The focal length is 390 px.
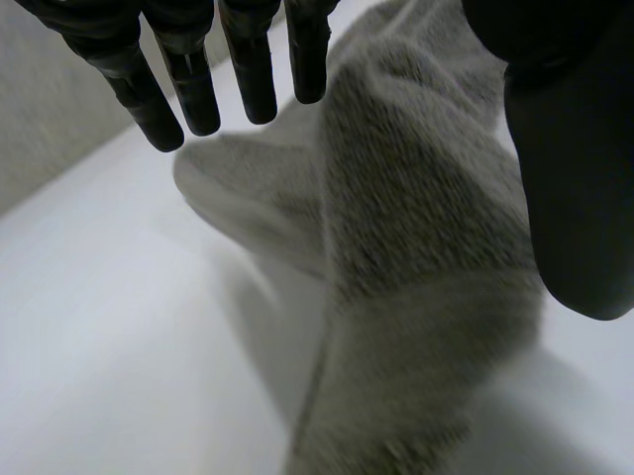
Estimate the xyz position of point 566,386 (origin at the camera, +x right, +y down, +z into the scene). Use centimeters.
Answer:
(11.6, 6.8, 18.1)

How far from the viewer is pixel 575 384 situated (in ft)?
0.591

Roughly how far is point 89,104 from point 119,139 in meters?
0.073

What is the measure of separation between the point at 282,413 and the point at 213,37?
0.657 m

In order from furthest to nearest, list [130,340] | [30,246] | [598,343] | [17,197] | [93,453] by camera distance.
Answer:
[17,197] → [30,246] → [130,340] → [93,453] → [598,343]

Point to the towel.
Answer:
(416, 248)

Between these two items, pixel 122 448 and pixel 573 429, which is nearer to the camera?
pixel 573 429

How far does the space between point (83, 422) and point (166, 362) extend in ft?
0.196

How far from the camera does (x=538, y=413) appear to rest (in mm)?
176

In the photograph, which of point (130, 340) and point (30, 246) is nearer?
point (130, 340)

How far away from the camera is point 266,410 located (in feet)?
0.698

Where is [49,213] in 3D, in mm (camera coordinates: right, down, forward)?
(-357, -37, 512)

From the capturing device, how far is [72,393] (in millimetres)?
256

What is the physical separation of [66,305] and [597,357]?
14.50 inches

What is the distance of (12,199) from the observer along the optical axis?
619 mm

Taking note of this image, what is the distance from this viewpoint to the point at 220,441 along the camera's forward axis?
0.681ft

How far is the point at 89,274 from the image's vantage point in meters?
0.340

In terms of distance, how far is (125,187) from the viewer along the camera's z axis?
448 millimetres
